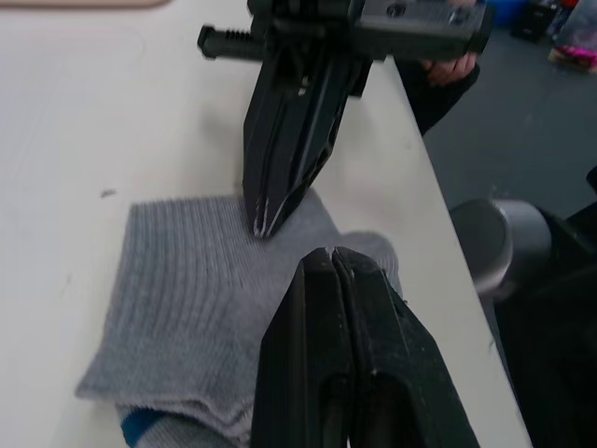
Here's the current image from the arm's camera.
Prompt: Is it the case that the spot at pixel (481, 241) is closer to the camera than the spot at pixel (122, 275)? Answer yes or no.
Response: No.

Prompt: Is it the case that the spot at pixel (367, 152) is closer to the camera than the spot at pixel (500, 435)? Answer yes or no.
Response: No.

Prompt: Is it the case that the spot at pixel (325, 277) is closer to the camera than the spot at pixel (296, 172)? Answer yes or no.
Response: Yes.

